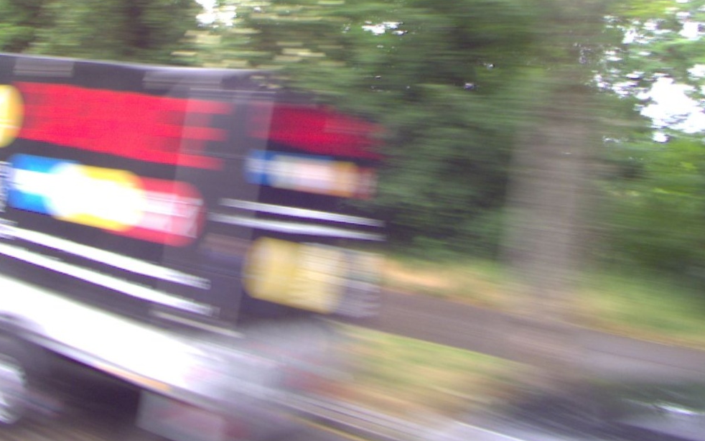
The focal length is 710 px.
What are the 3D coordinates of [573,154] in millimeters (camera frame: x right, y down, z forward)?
(1701, -493, 5722)

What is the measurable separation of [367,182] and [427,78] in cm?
983

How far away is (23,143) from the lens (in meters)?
4.19

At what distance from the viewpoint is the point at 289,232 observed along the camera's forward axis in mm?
4104

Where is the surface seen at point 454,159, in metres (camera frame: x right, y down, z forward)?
(1.82, -1.07, 13.10)

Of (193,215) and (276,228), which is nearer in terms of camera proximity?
(193,215)

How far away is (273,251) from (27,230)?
1545 millimetres

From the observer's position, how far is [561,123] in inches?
225

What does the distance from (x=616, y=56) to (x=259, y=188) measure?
10.3ft

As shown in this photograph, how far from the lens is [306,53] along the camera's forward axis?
12918 millimetres

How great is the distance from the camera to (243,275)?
12.0 ft

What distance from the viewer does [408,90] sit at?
14497 mm

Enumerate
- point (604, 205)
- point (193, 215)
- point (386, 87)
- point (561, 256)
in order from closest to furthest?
point (193, 215), point (561, 256), point (604, 205), point (386, 87)

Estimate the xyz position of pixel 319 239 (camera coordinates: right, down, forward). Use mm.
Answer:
(-210, 112, 4381)

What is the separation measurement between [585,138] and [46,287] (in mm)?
4080

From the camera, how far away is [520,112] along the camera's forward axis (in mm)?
11923

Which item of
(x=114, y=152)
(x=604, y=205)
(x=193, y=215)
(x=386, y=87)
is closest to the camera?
(x=193, y=215)

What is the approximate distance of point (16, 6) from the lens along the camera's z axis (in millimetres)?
16443

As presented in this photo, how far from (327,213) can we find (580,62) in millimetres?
2516

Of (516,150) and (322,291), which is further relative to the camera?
(516,150)

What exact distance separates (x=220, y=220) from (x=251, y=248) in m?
0.30

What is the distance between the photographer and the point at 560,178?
5767 millimetres

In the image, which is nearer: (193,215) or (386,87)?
(193,215)
